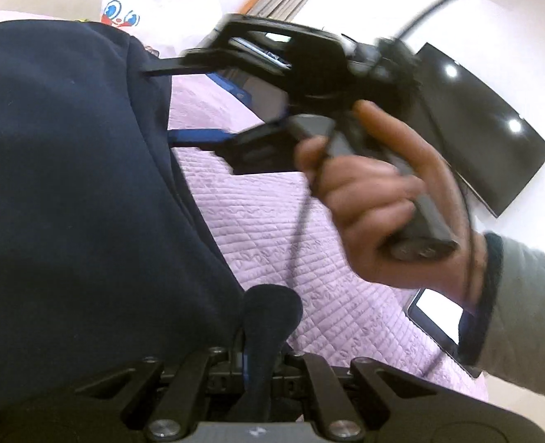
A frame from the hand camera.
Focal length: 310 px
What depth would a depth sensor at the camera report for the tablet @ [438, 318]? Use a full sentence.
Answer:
The camera is separated from the tablet @ [438, 318] by 45.0 centimetres.
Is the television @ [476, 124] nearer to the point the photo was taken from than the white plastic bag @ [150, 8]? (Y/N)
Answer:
N
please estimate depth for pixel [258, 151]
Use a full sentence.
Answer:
Measured from the camera, pixel [258, 151] is 26.6 centimetres away.
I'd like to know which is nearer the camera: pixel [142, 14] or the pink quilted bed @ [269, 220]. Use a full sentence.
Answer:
Weighing pixel [142, 14] against the pink quilted bed @ [269, 220] for camera distance, the nearer is the pink quilted bed @ [269, 220].
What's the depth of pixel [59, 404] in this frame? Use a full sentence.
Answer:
The depth of pixel [59, 404] is 5.2 centimetres.
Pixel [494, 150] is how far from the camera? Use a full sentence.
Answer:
From the viewpoint of this photo, pixel [494, 150] is 134.9 centimetres away.
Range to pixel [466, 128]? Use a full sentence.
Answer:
Pixel [466, 128] lies at roughly 142.9 centimetres from the camera.
